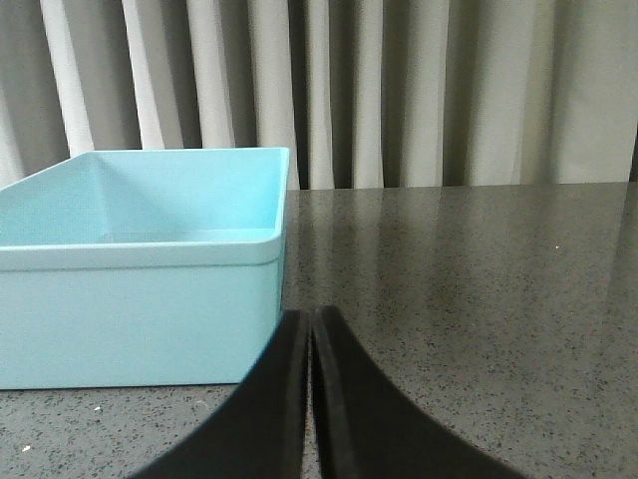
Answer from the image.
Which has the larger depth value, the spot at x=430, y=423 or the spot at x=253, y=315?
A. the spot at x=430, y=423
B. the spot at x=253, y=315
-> B
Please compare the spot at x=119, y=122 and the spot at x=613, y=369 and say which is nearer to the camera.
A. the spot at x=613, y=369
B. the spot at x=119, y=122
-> A
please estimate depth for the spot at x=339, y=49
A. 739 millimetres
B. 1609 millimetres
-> A
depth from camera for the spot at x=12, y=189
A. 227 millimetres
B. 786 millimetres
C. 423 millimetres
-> C
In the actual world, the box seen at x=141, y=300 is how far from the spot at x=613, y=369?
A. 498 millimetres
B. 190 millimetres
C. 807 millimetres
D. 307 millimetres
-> D
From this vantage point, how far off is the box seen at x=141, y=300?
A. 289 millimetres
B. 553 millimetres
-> A
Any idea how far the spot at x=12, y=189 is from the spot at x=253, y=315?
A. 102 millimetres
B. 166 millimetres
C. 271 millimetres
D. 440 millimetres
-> C
